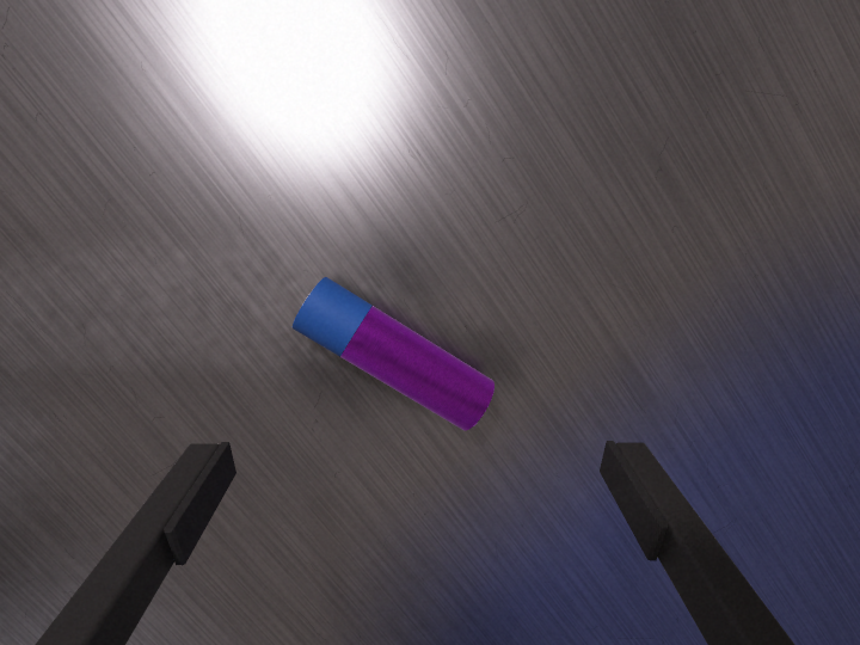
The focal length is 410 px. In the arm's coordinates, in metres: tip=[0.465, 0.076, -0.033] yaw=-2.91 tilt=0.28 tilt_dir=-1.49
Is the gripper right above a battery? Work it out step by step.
Battery: pixel (394, 354)
Where the gripper would land: (414, 400)
Error right in the picture ≈ -0.007 m
Error up in the picture ≈ 0.017 m
Picture right, in the arm's axes = (cos(yaw), sin(yaw)) = (cos(-2.91), sin(-2.91)) = (-0.973, -0.230)
Picture up, in the arm's axes = (-sin(yaw), cos(yaw)) = (0.230, -0.973)
Move = error right × picture right + error up × picture up = -0.007 × (-0.973, -0.230) + 0.017 × (0.230, -0.973) = (0.011, -0.015) m
New position = tip + move = (0.465, 0.076) + (0.011, -0.015) = (0.476, 0.061) m
Distance to move = √(0.011² + (-0.015)²) = 0.019 m
Lined up (within 0.02 m)? 0.019 < 0.02, so yes
